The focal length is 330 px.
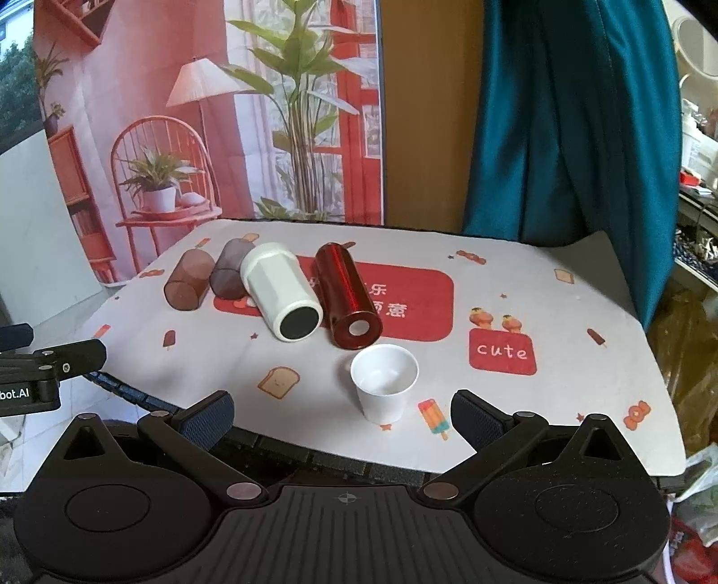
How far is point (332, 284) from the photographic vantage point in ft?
1.515

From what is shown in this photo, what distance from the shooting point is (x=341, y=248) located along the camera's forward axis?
527 mm

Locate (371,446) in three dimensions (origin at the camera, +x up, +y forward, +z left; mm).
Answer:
(-137, 324, -25)

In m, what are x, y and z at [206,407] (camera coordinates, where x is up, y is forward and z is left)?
(-0.033, 0.105, 0.048)

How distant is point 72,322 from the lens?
1.300 metres

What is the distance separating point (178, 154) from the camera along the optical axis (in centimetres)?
84.1

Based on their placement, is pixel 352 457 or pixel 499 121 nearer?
pixel 352 457

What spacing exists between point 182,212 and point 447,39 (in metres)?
0.913

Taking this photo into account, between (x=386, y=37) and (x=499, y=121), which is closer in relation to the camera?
(x=499, y=121)

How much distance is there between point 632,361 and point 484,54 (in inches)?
21.95

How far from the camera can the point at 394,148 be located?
765 mm

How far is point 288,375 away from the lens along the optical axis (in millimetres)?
402

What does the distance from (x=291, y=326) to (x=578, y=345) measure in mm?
408

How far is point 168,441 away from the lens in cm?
7.2

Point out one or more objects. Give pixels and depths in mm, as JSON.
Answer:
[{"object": "red tumbler", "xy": [346, 296], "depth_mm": 433}]

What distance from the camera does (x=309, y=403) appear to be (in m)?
0.370

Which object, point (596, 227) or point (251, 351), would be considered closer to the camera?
point (251, 351)
